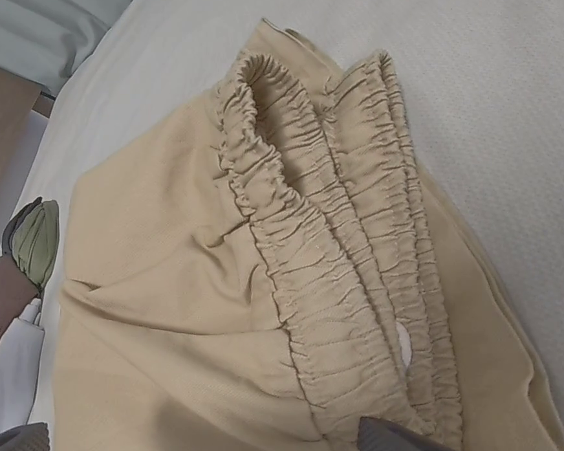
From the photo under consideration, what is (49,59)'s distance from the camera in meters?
1.003

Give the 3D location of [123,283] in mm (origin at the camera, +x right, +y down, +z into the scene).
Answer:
(-83, 31, 163)

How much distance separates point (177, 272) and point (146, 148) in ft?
0.275

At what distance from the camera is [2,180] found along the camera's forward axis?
0.857 metres

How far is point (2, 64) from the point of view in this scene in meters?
0.930

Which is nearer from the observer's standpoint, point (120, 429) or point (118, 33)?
point (120, 429)

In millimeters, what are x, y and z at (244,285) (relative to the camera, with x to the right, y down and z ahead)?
(-14, 23, 128)

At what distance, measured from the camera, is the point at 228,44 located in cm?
27.3

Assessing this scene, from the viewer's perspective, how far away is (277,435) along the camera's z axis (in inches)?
4.07

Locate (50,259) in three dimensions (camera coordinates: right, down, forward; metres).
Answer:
(-0.314, 0.041, 0.385)

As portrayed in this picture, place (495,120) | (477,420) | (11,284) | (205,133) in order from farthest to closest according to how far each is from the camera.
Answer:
(11,284), (205,133), (495,120), (477,420)

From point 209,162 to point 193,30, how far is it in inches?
10.55

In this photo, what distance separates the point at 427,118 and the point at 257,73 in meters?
0.070

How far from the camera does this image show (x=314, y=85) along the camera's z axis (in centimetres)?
15.9

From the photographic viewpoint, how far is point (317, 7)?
0.684ft

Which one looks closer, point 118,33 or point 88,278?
point 88,278

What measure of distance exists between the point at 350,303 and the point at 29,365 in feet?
1.260

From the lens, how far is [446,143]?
4.91 inches

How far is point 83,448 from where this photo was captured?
0.432 ft

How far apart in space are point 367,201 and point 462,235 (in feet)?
0.111

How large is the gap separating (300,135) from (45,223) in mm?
462

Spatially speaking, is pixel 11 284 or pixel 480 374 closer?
pixel 480 374

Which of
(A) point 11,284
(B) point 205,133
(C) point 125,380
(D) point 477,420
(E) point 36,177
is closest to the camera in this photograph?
(D) point 477,420
